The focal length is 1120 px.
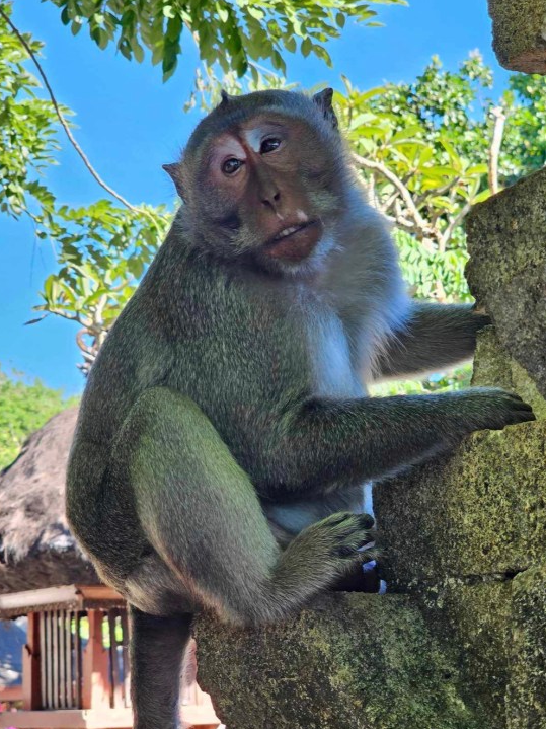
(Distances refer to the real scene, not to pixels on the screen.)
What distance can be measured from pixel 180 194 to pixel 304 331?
25.5 inches

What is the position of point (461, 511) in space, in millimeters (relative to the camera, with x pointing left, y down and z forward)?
(-435, 339, 2588)

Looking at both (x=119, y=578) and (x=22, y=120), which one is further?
(x=22, y=120)

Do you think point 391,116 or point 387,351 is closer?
point 387,351

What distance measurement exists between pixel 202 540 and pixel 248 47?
157 inches

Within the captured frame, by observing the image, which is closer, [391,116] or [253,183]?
[253,183]

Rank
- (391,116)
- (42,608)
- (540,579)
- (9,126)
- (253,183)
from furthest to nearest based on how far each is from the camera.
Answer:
(391,116) → (42,608) → (9,126) → (253,183) → (540,579)

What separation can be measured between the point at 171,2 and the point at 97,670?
873 cm

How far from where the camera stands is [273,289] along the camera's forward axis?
10.5 ft

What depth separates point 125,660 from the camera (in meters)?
12.4

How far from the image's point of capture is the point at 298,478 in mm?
3058

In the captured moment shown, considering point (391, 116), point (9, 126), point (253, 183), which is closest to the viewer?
point (253, 183)

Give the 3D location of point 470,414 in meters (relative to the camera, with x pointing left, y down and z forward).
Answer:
(-0.47, 0.12, 2.69)

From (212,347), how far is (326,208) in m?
0.52

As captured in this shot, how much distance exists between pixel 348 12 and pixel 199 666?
4606 mm

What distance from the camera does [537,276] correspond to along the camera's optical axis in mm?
2143

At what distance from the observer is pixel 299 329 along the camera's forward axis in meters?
3.16

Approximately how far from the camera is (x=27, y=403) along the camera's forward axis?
3682 cm

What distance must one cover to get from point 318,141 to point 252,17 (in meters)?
3.03

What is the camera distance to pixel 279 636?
2849 mm

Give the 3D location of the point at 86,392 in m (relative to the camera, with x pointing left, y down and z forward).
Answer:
(0.59, 0.09, 3.52)

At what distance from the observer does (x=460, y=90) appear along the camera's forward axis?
2198 cm

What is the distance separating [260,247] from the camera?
3096 mm
